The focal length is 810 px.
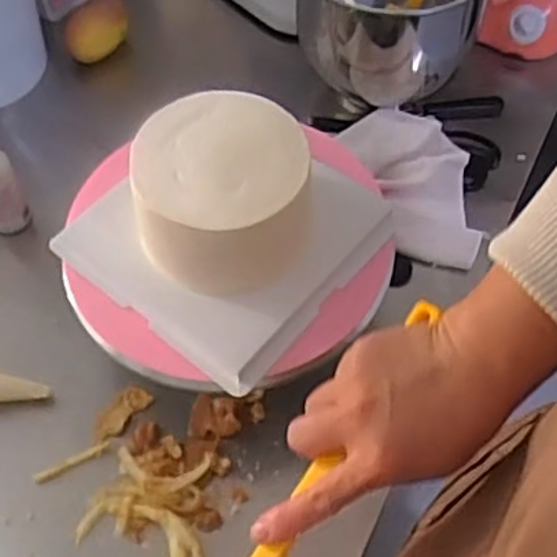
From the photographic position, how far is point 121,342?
0.678 m

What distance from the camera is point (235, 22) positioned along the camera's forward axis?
1.051 metres

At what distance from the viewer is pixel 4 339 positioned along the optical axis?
810 millimetres

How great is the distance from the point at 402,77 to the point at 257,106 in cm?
35.4

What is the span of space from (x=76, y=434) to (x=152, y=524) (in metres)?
0.117

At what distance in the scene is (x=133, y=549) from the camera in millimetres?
703

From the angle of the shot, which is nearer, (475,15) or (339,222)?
(339,222)

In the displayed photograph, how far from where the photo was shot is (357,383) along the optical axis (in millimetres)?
442

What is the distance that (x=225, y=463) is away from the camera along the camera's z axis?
2.408ft

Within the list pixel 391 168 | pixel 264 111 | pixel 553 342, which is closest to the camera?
pixel 553 342

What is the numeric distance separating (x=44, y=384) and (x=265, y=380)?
24.6 centimetres

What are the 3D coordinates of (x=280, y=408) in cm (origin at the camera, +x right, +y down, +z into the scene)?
(0.2, 12.0, 76.3)

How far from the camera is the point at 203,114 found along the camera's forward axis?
64.8cm

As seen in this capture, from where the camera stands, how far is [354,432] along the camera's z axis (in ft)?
1.419

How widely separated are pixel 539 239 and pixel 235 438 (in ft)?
1.329

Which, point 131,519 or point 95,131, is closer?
point 131,519

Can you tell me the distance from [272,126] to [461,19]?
394 millimetres

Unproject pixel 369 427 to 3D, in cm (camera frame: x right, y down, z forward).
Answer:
(4.8, 7.8, 42.7)

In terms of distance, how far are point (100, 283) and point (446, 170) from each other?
0.401 m

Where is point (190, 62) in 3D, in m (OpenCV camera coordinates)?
(-0.122, -0.297, 1.095)

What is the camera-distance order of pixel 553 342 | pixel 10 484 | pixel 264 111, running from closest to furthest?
pixel 553 342, pixel 264 111, pixel 10 484

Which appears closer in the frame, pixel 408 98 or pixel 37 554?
pixel 37 554

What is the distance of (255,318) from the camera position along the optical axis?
0.675m
